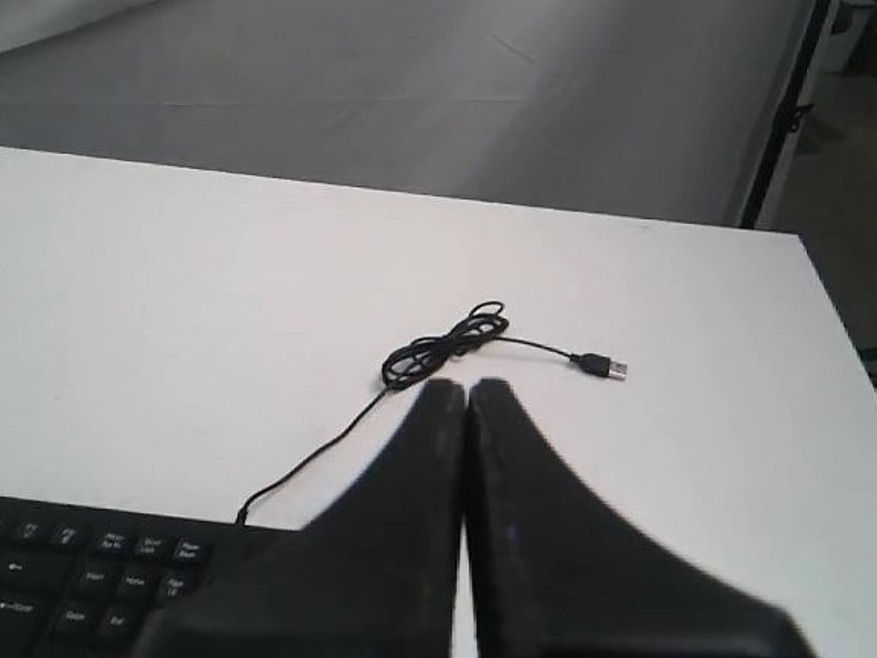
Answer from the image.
Tell me which way, left or right, the TCP should go for the keyboard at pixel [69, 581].
Answer:
Left.
How far should I advance the hand so its fingertips are level with the keyboard, in centimetres?
Answer:
18.9 cm.
In this wrist-cam shot, should you move up or down to point straight at the keyboard?
Answer:
Down.
